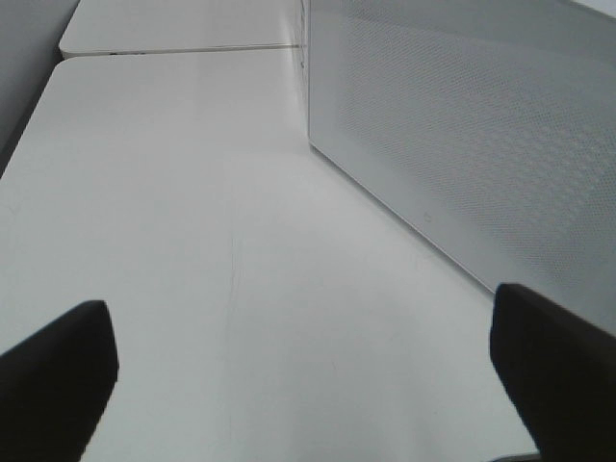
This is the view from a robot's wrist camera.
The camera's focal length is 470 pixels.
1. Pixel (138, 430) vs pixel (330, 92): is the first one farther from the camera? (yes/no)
No.
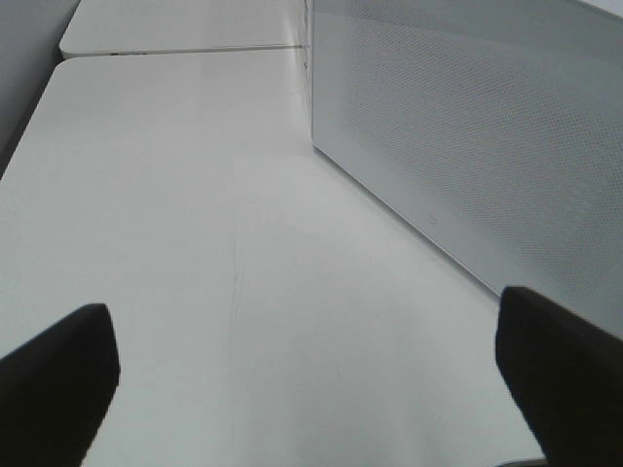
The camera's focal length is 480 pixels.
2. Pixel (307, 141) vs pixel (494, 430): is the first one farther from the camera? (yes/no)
Yes.
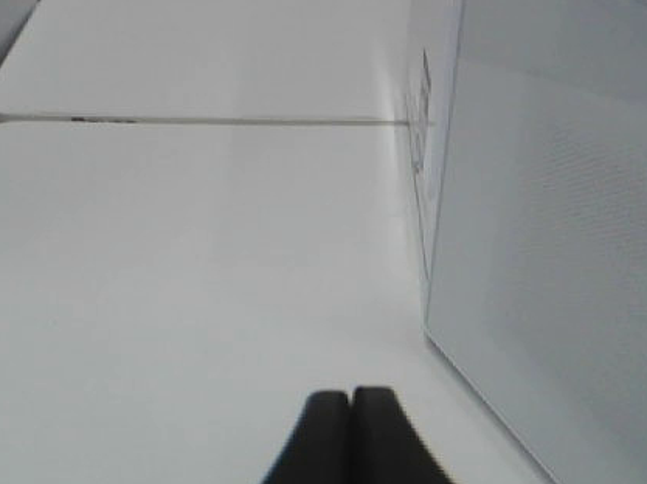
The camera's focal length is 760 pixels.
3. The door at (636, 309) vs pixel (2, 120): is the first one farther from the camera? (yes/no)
No.
